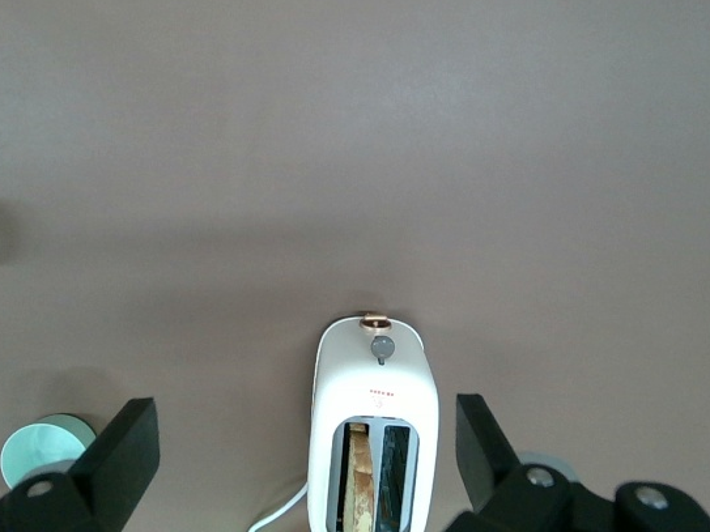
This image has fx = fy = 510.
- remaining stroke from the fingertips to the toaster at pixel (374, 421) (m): 0.330
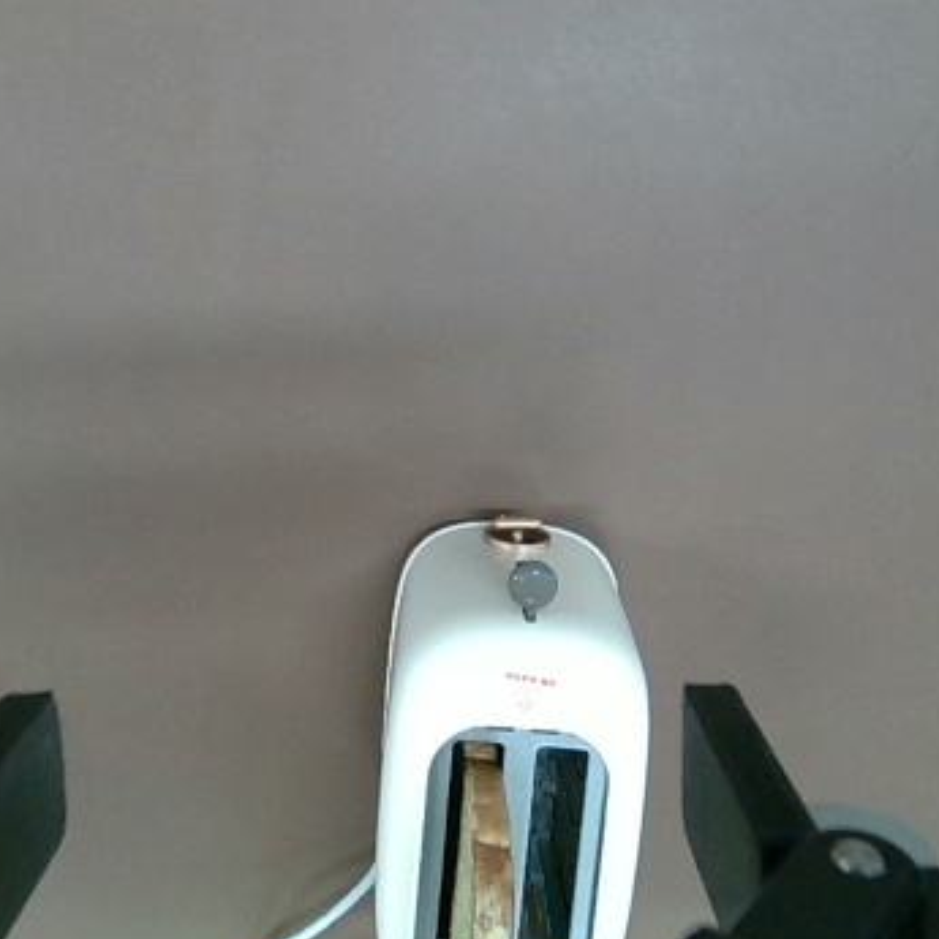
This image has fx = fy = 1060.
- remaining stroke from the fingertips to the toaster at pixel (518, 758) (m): 0.337
